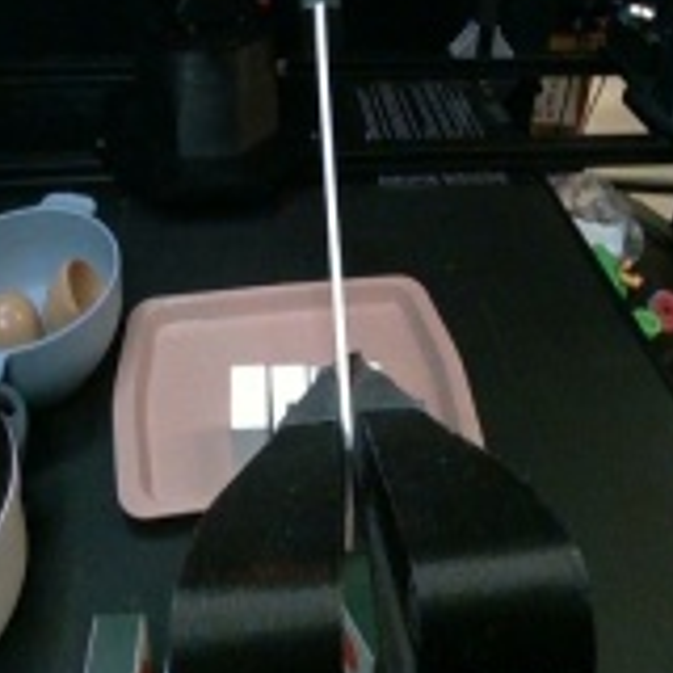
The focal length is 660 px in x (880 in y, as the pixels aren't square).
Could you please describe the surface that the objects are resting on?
They are resting on a dark, flat surface that looks like a black tabletop.
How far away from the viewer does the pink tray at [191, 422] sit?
16.4 inches.
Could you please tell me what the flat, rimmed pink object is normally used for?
Holding or carrying items.
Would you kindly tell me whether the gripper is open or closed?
Closed, or very nearly closed.
